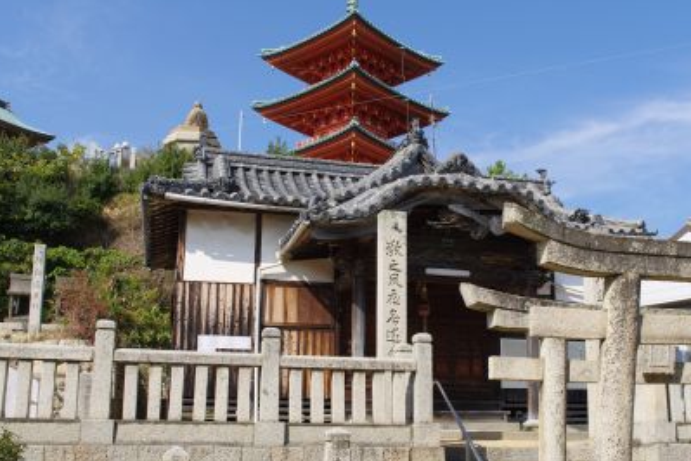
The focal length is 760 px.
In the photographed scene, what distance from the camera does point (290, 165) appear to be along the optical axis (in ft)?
55.4

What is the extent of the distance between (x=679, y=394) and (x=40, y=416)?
8391mm

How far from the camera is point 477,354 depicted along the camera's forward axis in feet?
49.5

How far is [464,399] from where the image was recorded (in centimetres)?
1470

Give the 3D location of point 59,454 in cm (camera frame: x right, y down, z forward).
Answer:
(-313, 247, 850)

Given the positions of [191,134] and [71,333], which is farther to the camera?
[191,134]

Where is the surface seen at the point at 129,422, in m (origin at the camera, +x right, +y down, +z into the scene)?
(-2.45, 2.18, 8.76)

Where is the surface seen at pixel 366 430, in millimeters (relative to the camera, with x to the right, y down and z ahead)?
(252, 2407, 9074)

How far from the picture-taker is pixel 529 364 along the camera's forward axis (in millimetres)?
7191

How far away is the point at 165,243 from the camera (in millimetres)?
17044

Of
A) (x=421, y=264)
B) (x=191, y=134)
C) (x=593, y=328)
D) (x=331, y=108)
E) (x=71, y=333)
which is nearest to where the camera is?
(x=593, y=328)

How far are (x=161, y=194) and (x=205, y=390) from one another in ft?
19.7

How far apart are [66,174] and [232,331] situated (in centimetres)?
2336

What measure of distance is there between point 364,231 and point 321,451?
4293mm

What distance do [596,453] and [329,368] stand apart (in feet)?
13.2

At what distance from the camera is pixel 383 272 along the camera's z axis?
37.6 ft

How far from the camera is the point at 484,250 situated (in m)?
14.0

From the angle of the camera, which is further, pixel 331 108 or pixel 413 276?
pixel 331 108

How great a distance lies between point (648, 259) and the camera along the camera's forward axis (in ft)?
20.5

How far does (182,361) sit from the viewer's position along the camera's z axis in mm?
8860

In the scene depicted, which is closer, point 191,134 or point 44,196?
point 44,196

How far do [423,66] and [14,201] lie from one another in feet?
58.2

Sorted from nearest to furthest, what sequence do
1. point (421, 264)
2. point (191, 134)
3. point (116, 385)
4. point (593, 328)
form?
point (593, 328), point (116, 385), point (421, 264), point (191, 134)
